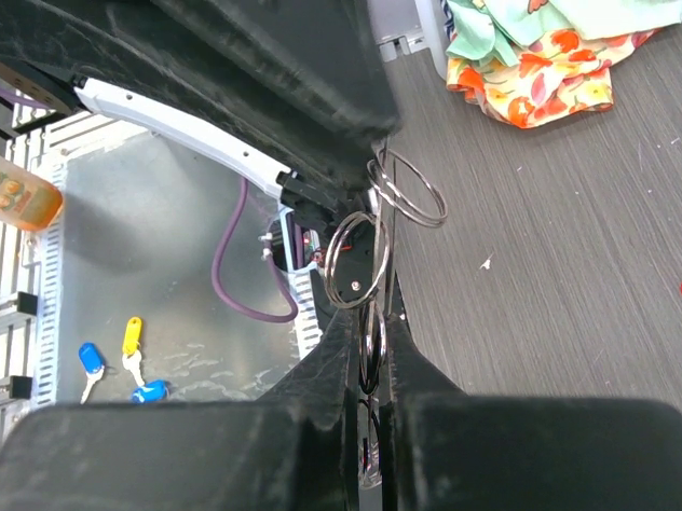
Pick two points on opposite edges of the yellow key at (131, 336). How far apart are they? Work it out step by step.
Real size ≈ 4.7 cm
Endpoints: (129, 354), (135, 317)
Apparent size = √((135 − 129)² + (354 − 317)²) = 37 px
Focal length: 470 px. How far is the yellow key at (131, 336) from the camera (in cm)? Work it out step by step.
Depth = focal length × real size ÷ apparent size = 470 × 4.7 ÷ 37 = 59.7 cm
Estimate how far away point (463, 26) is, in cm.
51.0
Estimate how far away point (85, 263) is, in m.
0.650
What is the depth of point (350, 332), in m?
0.119
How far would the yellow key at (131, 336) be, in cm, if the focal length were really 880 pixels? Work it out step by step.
Depth = focal length × real size ÷ apparent size = 880 × 4.7 ÷ 37 = 111.8 cm
